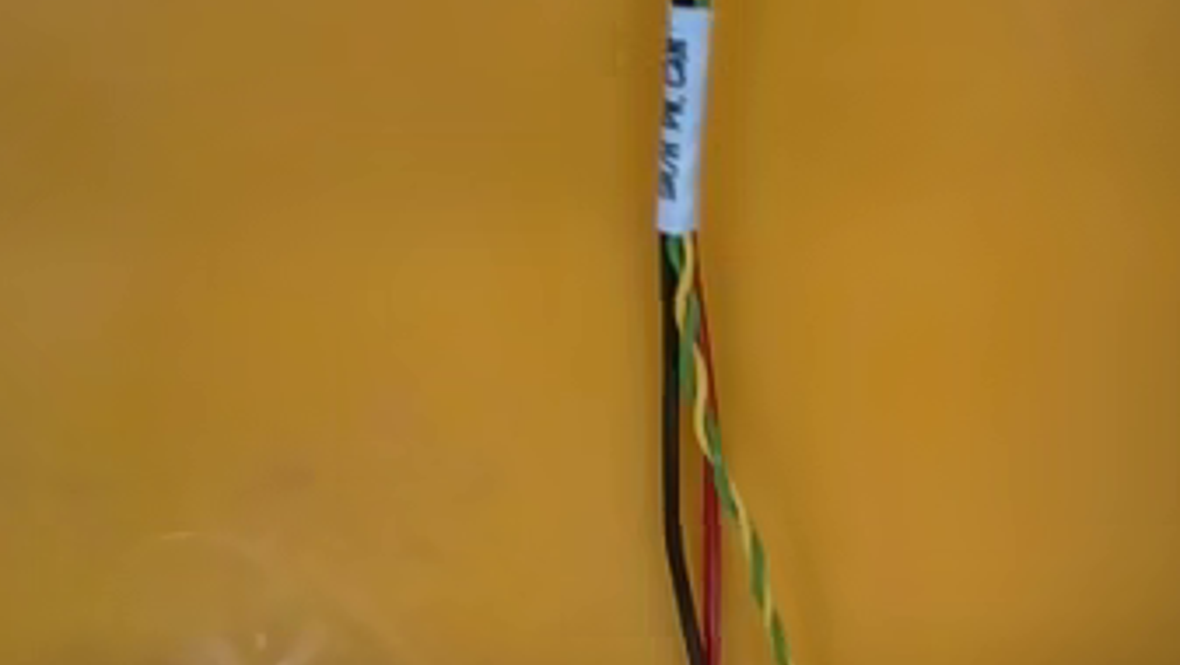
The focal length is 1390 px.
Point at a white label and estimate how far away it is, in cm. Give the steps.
Position in the image: (691, 33)
Endpoints: (675, 233), (690, 10)
Size in the image = √((690 − 675)² + (233 − 10)²) = 224 px
Physical size ≈ 2.3 cm
Distance from the camera = focal length × physical size / size in the image = 1390 × 2.3 / 224 = 14.3 cm
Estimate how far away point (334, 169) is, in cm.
15.3
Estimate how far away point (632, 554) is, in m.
0.17
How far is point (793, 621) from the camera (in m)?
0.17
